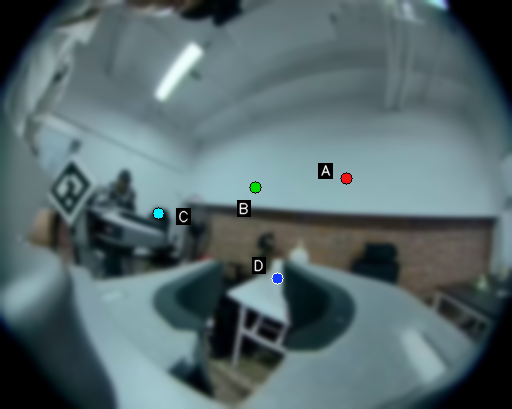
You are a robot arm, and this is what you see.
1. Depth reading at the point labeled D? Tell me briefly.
Close to 0.60 m.
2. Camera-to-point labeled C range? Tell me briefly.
2.15 m, roughly.
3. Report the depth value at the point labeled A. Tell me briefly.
Estimated at 1.04 m.
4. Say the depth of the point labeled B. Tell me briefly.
1.62 m from the camera.
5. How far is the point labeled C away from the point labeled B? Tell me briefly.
About 2.11 m apart.
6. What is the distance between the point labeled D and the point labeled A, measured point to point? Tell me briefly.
Around 1.12 m, point to point.
